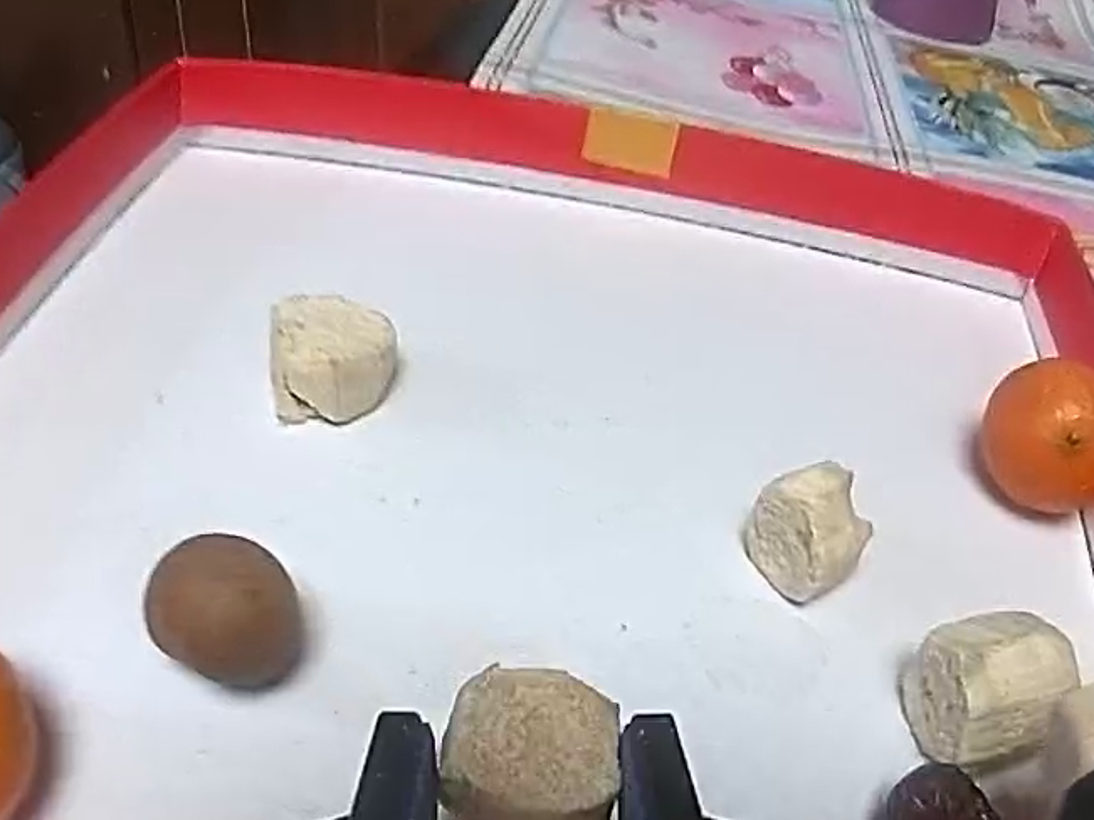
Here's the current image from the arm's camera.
(1) If the brown round fruit seen at (x=222, y=609) slid sideways at a constant speed, which way, left or right, would get it out of the photo later?
Solution: Right.
(2) After a quarter turn to the right, which edge would the brown round fruit seen at (x=222, y=609) be closer to, the top or bottom?
Solution: Top.
